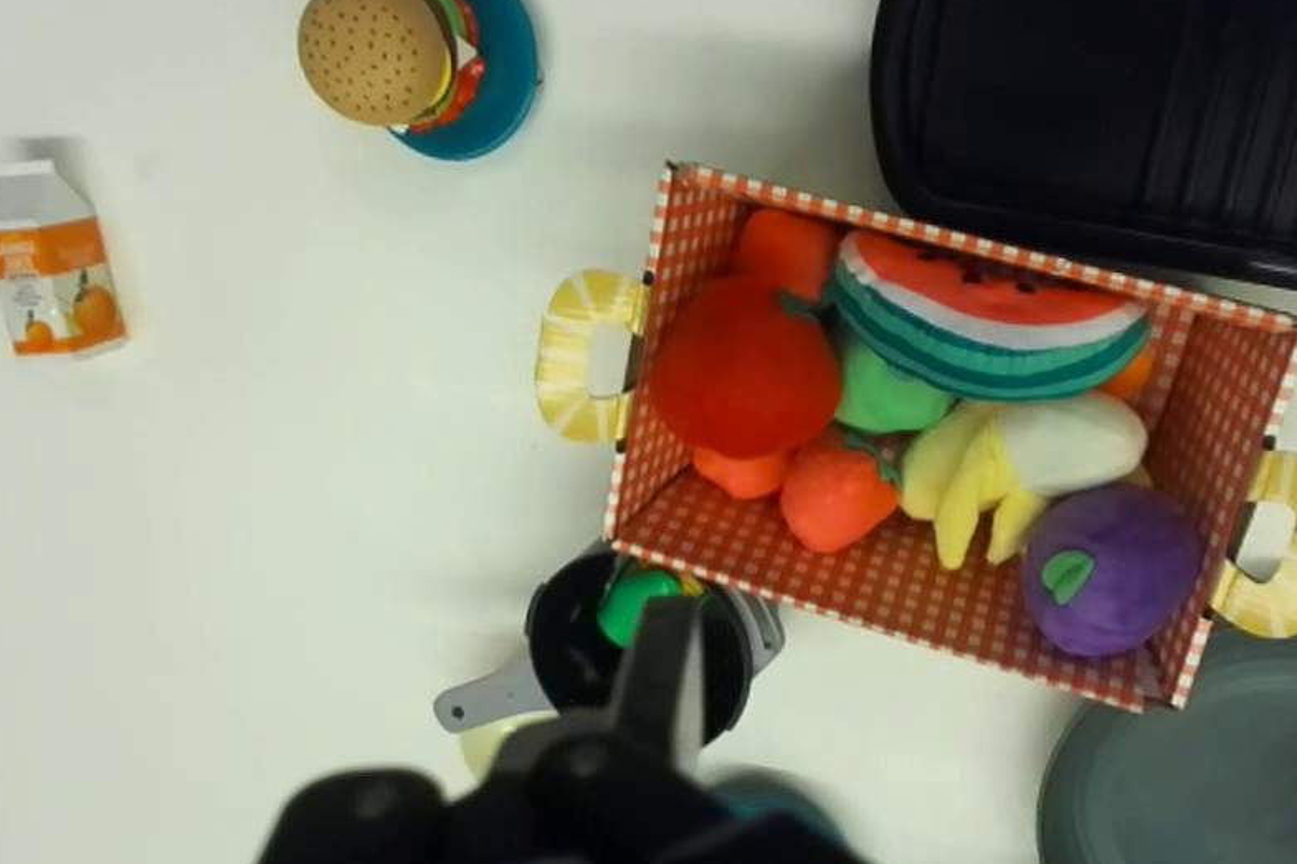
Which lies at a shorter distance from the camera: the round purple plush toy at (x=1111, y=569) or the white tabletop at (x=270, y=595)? The round purple plush toy
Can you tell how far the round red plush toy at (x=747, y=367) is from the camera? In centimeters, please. 49.9 centimeters
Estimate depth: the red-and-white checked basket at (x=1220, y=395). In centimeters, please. 51.9 centimeters
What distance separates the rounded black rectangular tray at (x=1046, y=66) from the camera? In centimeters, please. 54.2 centimeters
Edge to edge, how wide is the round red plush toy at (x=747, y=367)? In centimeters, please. 7.9 centimeters
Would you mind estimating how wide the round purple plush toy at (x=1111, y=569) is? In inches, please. 3.0 inches
